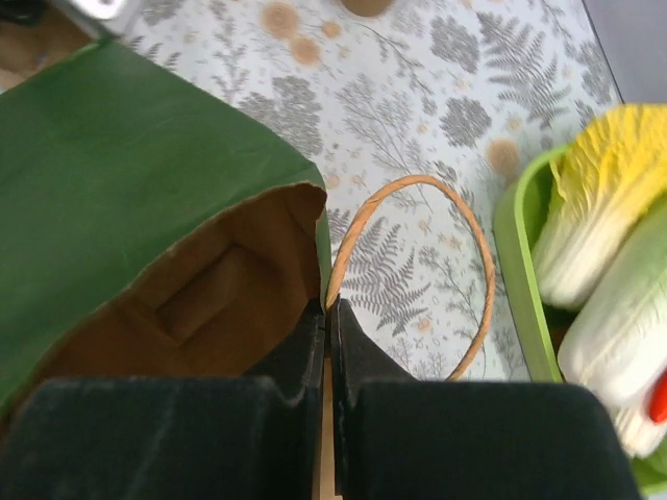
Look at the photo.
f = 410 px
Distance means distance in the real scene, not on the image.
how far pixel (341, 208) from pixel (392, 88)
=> 14.7 cm
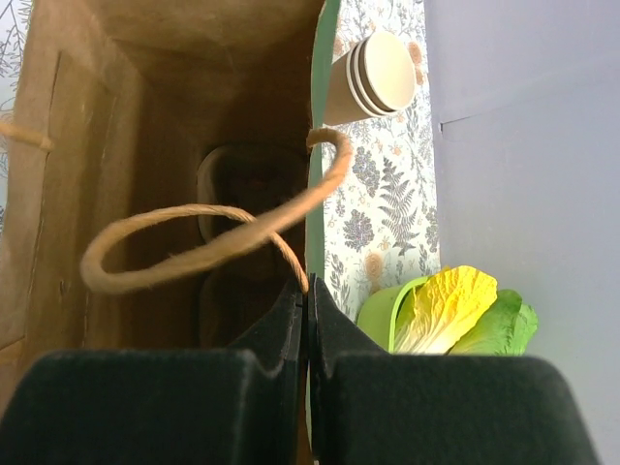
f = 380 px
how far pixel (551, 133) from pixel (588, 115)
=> 4.8 cm
